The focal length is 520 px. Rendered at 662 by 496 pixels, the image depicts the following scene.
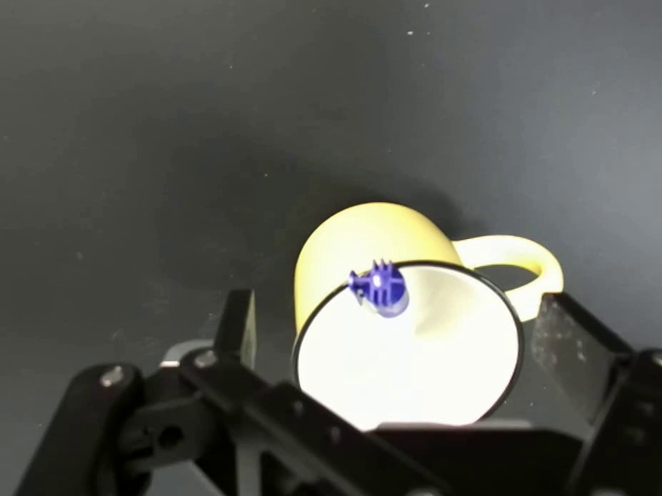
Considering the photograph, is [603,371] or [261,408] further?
[603,371]

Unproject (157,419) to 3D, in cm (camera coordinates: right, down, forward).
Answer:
(-3.6, 3.6, 10.7)

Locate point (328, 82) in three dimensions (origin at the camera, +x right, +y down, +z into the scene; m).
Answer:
(-0.001, -0.079, 0.251)

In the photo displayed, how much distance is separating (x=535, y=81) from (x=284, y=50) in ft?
0.404

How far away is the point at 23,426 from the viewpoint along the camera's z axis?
0.317m

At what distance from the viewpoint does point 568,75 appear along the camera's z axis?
0.861ft

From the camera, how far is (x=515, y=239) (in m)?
0.259

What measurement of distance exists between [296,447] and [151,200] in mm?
211

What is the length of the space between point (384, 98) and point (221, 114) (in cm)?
7.9

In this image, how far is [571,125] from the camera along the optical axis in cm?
27.3

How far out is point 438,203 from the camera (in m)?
0.283

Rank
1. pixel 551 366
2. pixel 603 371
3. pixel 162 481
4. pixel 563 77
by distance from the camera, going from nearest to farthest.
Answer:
pixel 603 371, pixel 551 366, pixel 563 77, pixel 162 481

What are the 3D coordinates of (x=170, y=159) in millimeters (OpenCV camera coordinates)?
(-80, -44, 258)

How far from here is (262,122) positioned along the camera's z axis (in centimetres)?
25.5

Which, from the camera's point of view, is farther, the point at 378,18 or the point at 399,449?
the point at 378,18

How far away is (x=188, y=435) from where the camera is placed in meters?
0.112

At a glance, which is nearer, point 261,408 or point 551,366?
point 261,408

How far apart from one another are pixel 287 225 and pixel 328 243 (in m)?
0.040

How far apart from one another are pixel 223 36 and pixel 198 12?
1.5cm

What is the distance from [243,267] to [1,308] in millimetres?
137

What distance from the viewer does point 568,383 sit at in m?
0.145

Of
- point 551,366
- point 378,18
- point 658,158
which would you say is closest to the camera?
point 551,366

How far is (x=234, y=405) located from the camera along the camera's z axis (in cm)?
9.3
